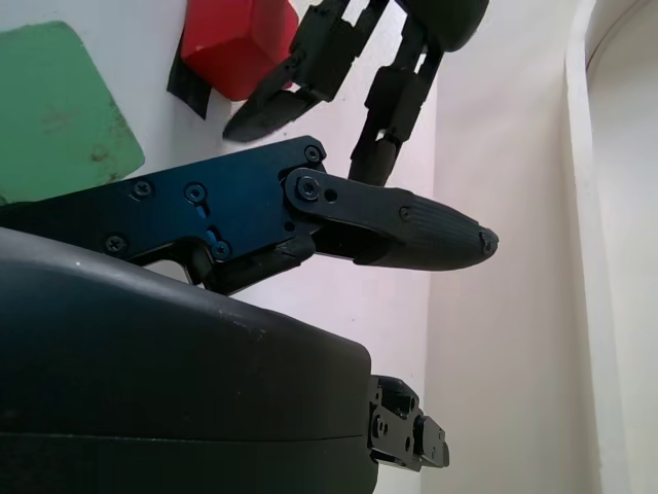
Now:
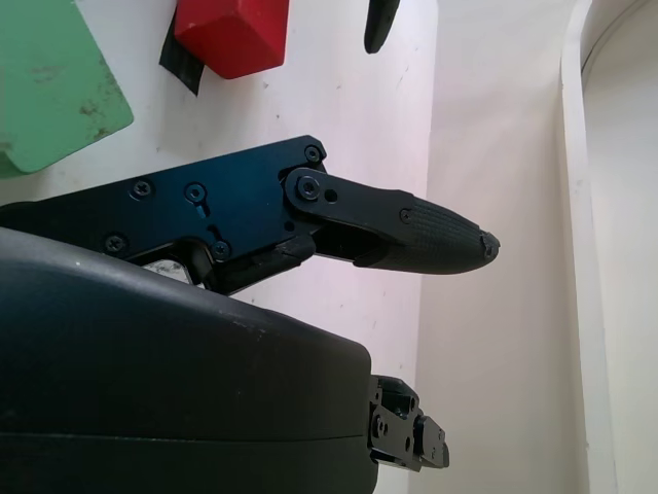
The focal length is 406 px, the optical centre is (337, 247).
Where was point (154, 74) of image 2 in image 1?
[162, 101]
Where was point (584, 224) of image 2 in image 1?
[591, 228]
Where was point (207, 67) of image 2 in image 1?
[214, 90]
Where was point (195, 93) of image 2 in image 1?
[203, 116]
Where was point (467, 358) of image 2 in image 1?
[474, 362]
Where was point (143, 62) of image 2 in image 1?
[150, 89]
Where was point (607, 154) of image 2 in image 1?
[612, 155]
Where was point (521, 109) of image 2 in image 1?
[525, 110]
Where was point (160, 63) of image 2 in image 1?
[168, 89]
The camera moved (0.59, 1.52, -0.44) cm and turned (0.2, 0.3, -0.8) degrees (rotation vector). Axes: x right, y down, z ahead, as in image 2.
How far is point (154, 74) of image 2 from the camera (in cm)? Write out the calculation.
In image 1: (162, 101)
Lens distortion: small
Corrected for the turn = (162, 101) rotated by (-0.2, -0.3, 0.8) degrees = (162, 100)
Disparity in y = 100 − 74 = 26 px
Pixels from centre = 100 − 247 = -147 px
Depth = (focal length × move down − pixels from centre × move ahead) / disparity = (406 × 1.52 − (-147) × (-0.44)) / 26 = (617.12 − 64.68) / 26 = 552.44 / 26 = 21.2 cm
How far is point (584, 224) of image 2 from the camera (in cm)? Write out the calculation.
In image 1: (591, 228)
Lens distortion: small
Corrected for the turn = (591, 228) rotated by (-0.2, -0.3, 0.8) degrees = (588, 233)
Disparity in y = 233 − 224 = 9 px, too small to triangulate
Estimated depth ≈ 70.1 cm
